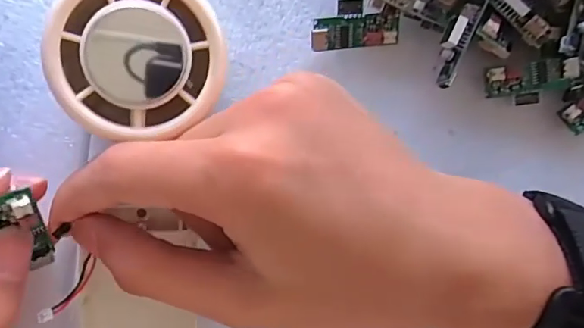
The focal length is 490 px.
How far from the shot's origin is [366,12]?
20.9cm

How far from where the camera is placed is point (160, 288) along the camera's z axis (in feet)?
0.499

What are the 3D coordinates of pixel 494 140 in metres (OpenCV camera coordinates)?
(0.095, -0.011, 0.229)

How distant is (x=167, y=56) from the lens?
15.2 cm

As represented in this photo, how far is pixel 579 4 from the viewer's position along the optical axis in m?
0.210

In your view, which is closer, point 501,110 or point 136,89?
point 136,89

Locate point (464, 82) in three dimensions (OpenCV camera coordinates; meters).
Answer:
(0.078, -0.037, 0.220)

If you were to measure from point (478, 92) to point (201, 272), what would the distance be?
0.149 metres

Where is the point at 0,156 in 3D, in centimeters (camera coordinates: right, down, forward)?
(-11.6, -0.3, 19.2)

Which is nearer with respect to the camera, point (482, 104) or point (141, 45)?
point (141, 45)

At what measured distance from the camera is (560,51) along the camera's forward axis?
0.699ft

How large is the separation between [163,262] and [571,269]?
5.14 inches

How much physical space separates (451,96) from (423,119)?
0.051 feet

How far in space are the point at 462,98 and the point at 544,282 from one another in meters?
0.095

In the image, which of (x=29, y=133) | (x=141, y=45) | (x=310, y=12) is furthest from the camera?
(x=310, y=12)

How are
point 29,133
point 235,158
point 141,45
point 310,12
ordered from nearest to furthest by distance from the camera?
point 235,158 < point 141,45 < point 29,133 < point 310,12

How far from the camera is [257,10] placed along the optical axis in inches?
8.31

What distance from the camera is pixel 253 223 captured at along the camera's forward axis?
0.130m

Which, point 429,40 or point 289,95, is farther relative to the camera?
point 429,40

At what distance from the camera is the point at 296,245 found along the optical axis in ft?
0.437

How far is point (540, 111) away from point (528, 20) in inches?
1.79

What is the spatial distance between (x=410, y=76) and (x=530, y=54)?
0.173 ft

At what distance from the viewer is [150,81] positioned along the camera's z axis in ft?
0.496
